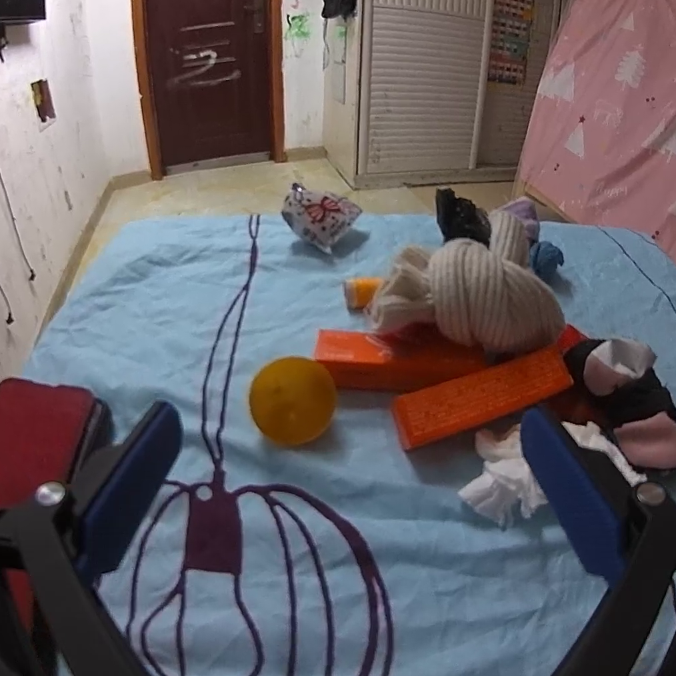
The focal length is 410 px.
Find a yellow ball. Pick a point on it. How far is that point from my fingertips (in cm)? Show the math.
Where the fingertips would meet: at (349, 403), depth ≈ 13.1 cm
Yellow ball: at (293, 392), depth ≈ 17.5 cm
Forward = object depth − fingertip depth = 17.5 − 13.1 = 4.4 cm
Right of the fingertips ≈ -2.4 cm
Down from the fingertips ≈ 0.7 cm
Total distance = √(forward² + right² + down²) = √(4.4² + (-2.4)² + 0.7²) = 5.1 cm
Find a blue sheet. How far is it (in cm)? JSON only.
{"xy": [334, 572], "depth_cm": 13.9}
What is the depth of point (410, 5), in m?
1.68
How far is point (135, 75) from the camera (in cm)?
197.3
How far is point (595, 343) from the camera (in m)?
0.20
